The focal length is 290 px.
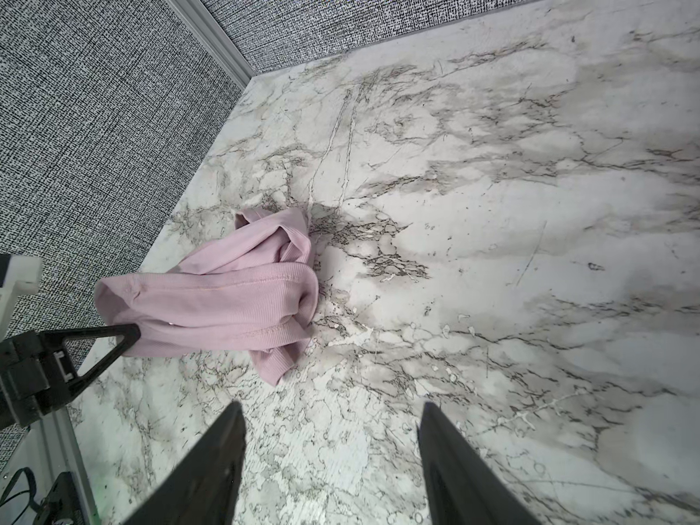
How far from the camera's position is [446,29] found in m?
0.38

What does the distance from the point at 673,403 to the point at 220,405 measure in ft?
1.18

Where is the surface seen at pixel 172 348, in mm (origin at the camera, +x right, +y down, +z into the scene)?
(-205, 92, 329)

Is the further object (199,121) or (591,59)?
(199,121)

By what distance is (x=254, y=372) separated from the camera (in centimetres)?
31.7

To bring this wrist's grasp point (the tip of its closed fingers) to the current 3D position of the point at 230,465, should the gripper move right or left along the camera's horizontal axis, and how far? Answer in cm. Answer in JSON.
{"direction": "left", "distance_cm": 2.7}

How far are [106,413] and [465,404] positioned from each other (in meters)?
0.50

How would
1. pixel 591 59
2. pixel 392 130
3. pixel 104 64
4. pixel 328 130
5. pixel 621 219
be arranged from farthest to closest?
pixel 104 64 > pixel 328 130 > pixel 392 130 > pixel 591 59 > pixel 621 219

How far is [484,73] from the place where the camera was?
12.67 inches

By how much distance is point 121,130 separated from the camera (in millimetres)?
541

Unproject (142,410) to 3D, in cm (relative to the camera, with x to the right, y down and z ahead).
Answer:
(-27.8, 18.5, 38.4)

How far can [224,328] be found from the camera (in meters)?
0.29

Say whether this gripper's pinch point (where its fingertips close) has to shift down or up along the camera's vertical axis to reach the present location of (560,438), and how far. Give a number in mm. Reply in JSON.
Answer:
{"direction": "down", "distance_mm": 51}

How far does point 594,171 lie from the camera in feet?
0.77

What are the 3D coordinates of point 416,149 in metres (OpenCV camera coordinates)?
(0.073, -0.118, 0.328)

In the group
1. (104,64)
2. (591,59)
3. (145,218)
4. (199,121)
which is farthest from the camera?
(199,121)

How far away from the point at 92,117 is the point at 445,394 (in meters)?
0.70

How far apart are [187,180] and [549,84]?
677 millimetres

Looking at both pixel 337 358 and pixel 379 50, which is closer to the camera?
pixel 337 358

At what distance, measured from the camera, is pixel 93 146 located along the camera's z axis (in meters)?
0.51

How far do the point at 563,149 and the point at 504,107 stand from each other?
75 millimetres

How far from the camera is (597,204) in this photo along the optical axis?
224 mm

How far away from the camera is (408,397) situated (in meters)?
0.24

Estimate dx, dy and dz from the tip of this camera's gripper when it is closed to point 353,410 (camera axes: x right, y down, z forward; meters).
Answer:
(0.009, 0.069, 0.155)

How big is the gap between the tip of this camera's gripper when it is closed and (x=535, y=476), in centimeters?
16.3

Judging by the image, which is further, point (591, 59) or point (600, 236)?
point (591, 59)

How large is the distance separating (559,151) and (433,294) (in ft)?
0.50
